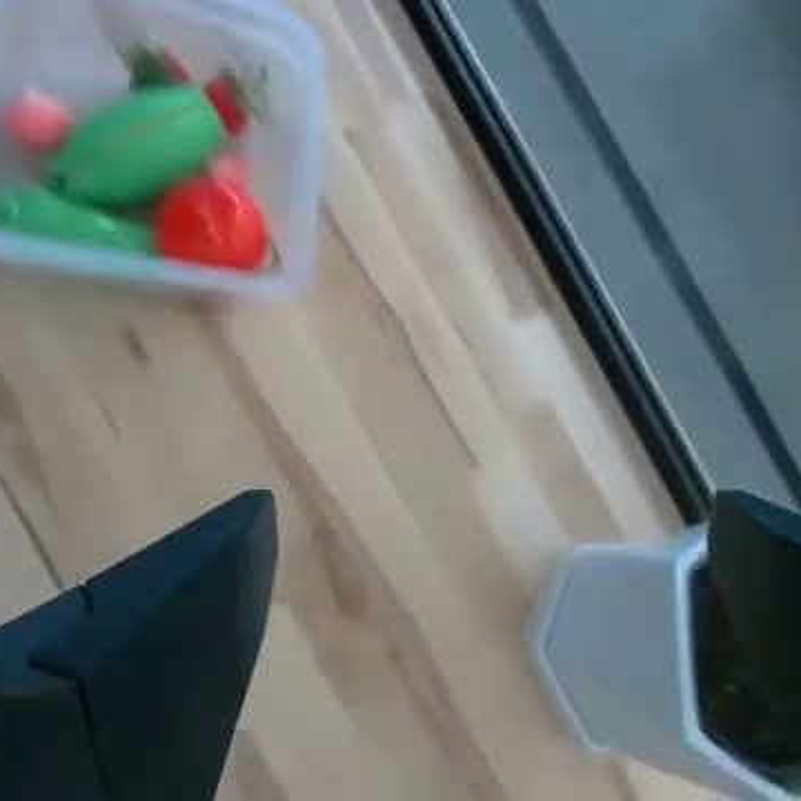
Suppose a robot drags the red toy tomato located at (210, 225) a little to the left. Relative to the image, is that away from the centre or toward the centre?
Answer: away from the centre
A card covers exactly one half of the image, left or right. Which half must it be if the part of the white hexagonal pot located at (610, 626) is hidden?
Answer: right
To put the red toy tomato located at (210, 225) dead centre, is aiming the camera a bit more to the left the correct fix?
Answer: yes
